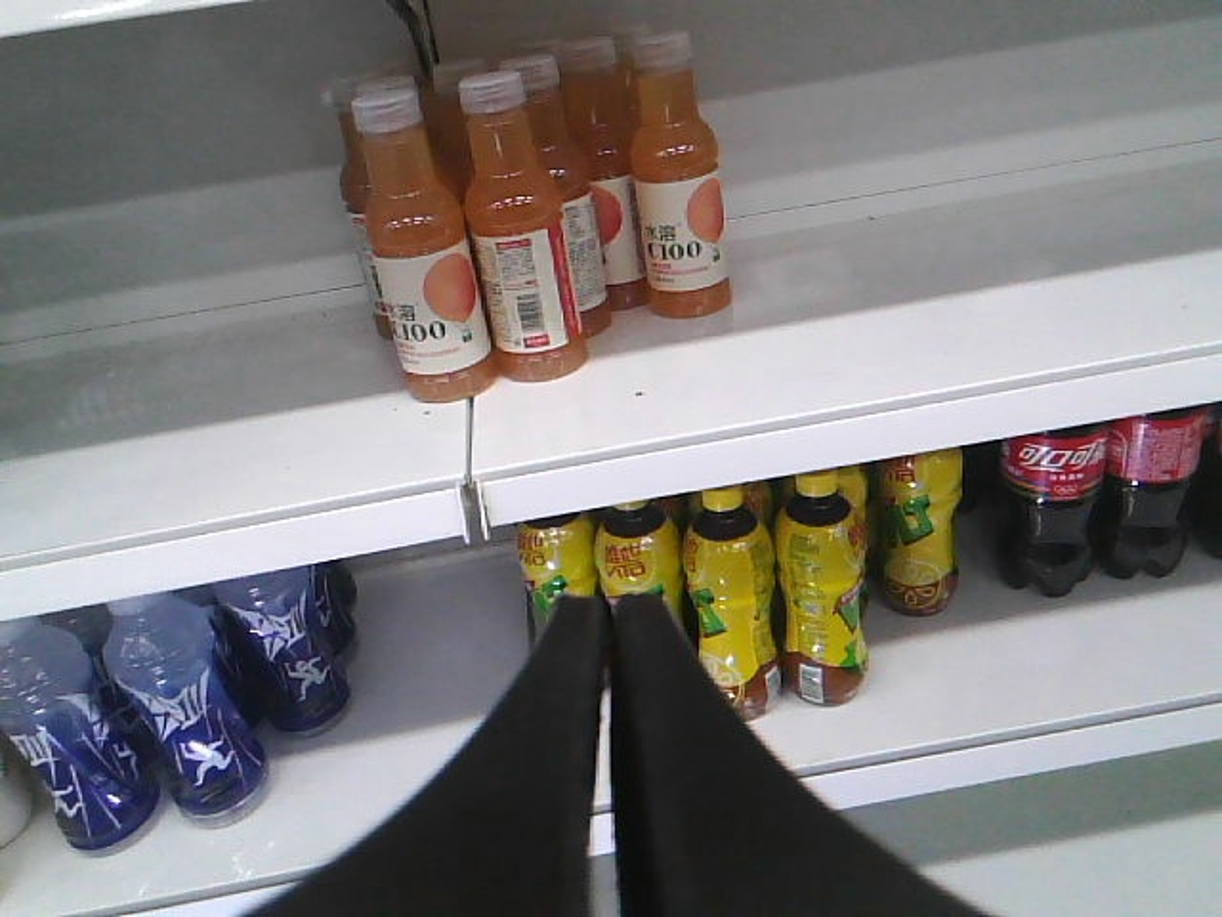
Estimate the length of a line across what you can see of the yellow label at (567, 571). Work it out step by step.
Physical span ≈ 5.4 cm
Edge pixels: (526, 578), (594, 567)
Apparent span = √((594 - 526)² + (578 - 567)²) = 69 px
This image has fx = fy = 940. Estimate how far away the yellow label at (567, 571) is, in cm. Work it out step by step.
Depth = focal length × physical span / apparent span = 940 × 5.4 / 69 = 73.6 cm
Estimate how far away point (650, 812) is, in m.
0.073
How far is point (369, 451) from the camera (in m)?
0.600
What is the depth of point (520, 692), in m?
0.090
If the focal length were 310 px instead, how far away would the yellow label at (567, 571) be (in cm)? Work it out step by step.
Depth = focal length × physical span / apparent span = 310 × 5.4 / 69 = 24.3 cm
